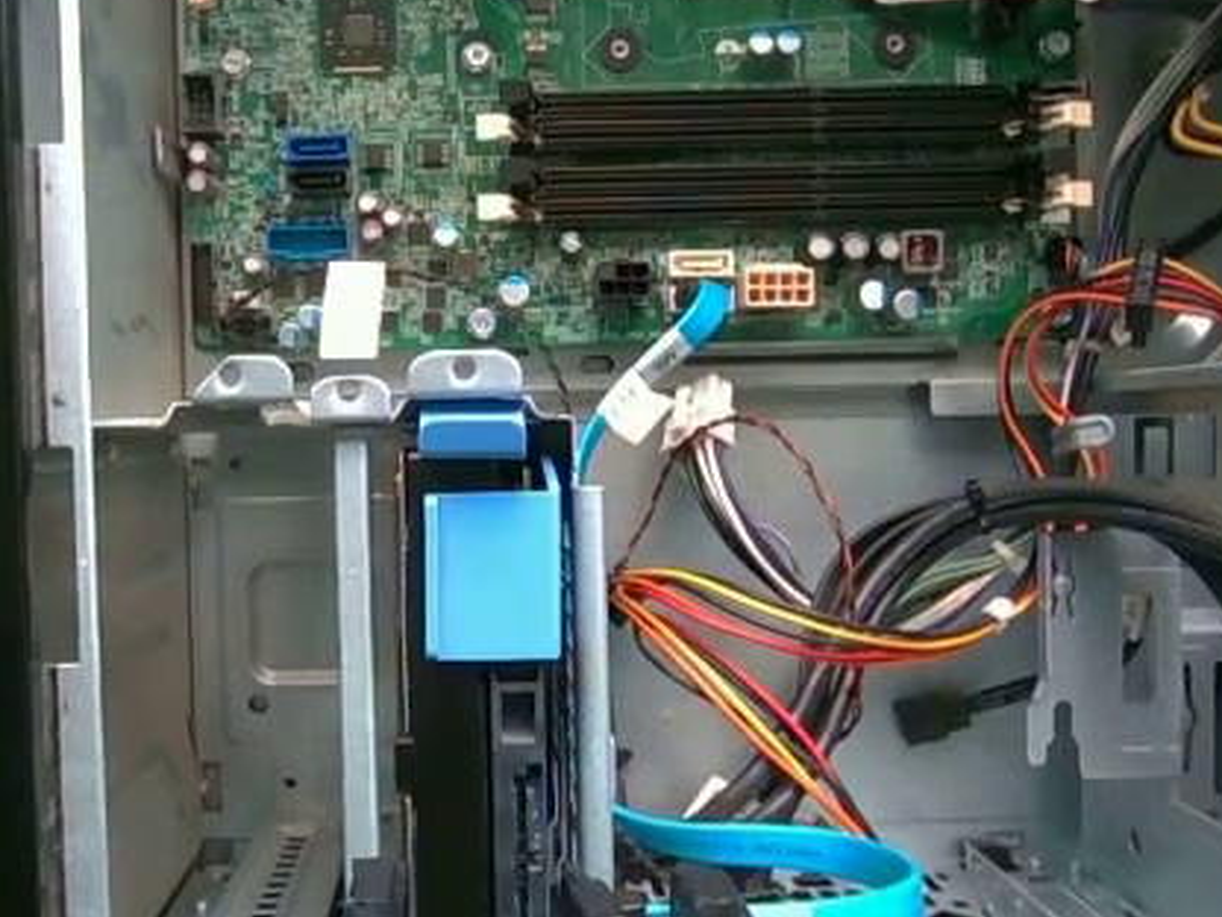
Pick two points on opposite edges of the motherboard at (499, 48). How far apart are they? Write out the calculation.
Actual size ≈ 24.2 cm
Edges: (186, 48), (1076, 48)
Apparent size = 1076 - 186 = 890 px
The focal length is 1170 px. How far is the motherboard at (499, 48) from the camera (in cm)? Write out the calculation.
Depth = focal length * actual size / apparent size = 1170 * 24.2 / 890 = 31.8 cm
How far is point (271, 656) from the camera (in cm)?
33.7
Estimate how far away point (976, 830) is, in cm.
33.9
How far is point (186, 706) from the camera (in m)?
0.321
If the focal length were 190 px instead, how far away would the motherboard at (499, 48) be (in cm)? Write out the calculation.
Depth = focal length * actual size / apparent size = 190 * 24.2 / 890 = 5.2 cm
